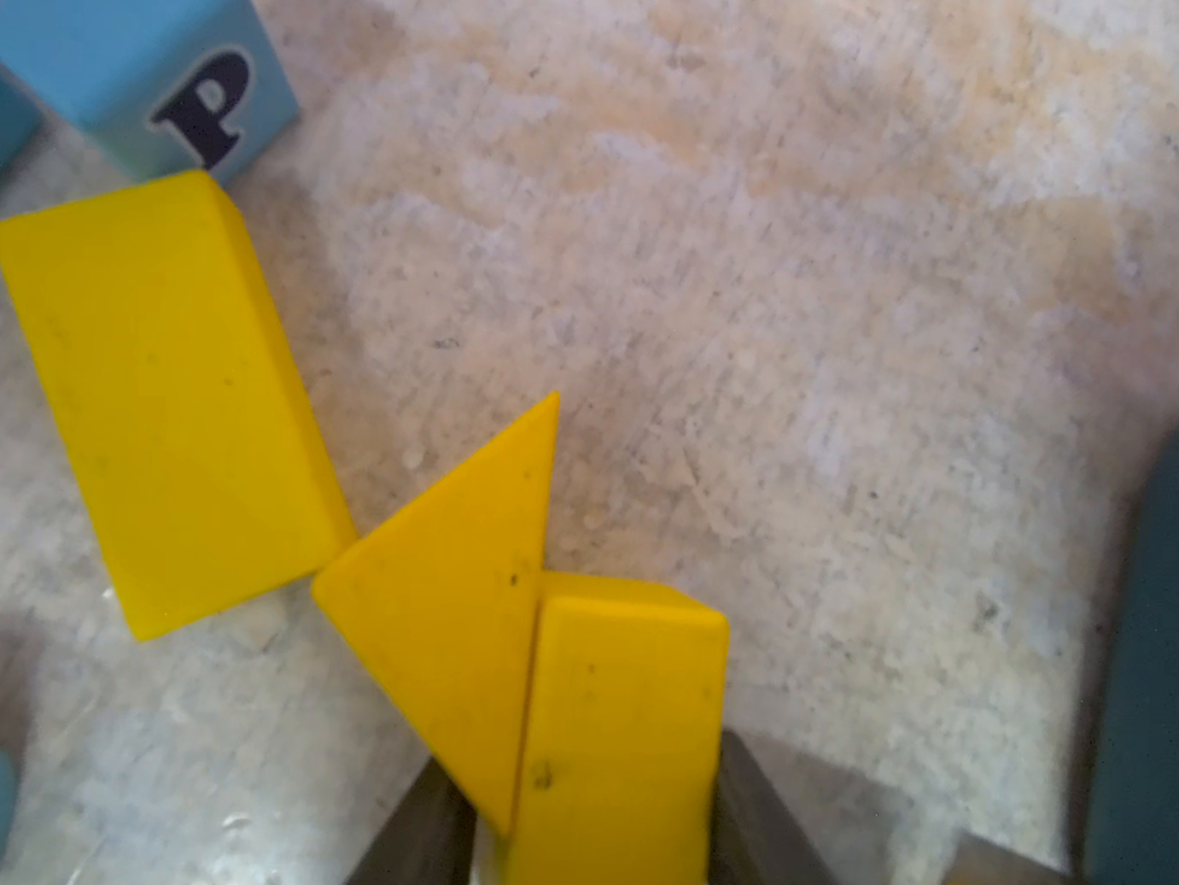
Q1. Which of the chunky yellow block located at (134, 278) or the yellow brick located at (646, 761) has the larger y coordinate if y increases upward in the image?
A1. The chunky yellow block.

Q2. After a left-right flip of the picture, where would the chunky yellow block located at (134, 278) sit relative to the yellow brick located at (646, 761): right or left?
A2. Right.

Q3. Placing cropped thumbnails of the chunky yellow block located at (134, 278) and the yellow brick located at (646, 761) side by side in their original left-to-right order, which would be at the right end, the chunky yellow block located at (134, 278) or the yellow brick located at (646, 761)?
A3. The yellow brick.

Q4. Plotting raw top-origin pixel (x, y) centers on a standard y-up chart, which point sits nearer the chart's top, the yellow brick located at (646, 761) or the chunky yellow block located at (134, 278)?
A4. The yellow brick.

